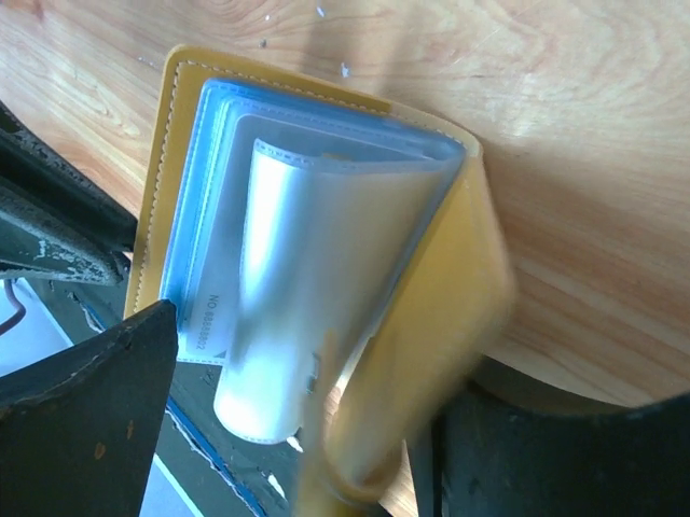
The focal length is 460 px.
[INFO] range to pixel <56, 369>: 84 mm.
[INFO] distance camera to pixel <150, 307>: 128 mm.
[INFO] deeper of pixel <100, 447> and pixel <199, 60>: Pixel <199, 60>.
